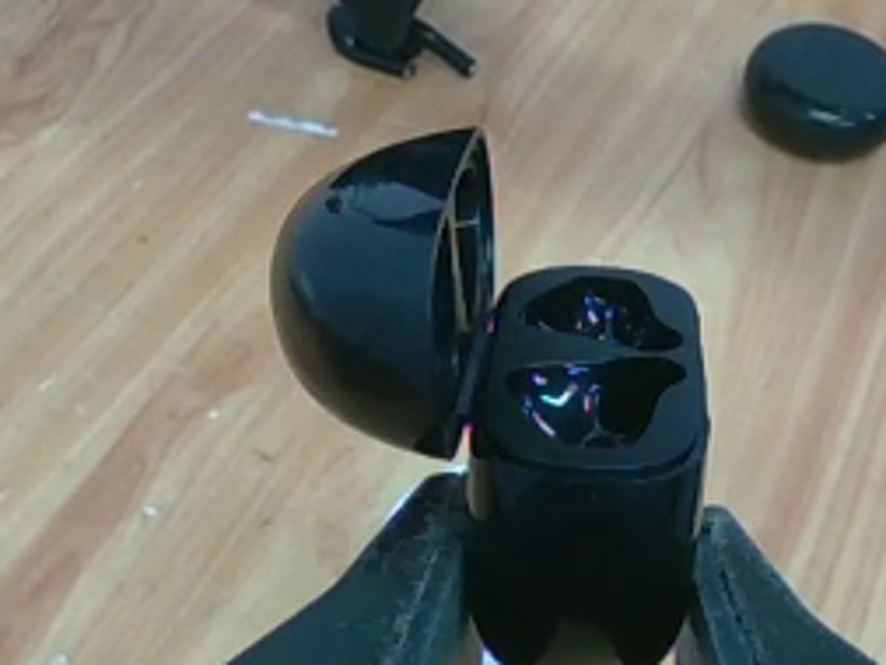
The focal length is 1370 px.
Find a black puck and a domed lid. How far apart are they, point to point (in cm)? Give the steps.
Black puck: at (824, 92), depth ≈ 39.9 cm
Domed lid: at (379, 271), depth ≈ 11.0 cm
Difference in the image plane ≈ 11.0 cm
Depth difference = 39.9 − 11.0 = 28.9 cm
Total distance = √(difference in the image plane² + depth difference²) = √(11.0² + 28.9²) = 30.9 cm
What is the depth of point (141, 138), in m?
0.381
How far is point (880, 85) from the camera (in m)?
0.404
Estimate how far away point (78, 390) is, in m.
0.325
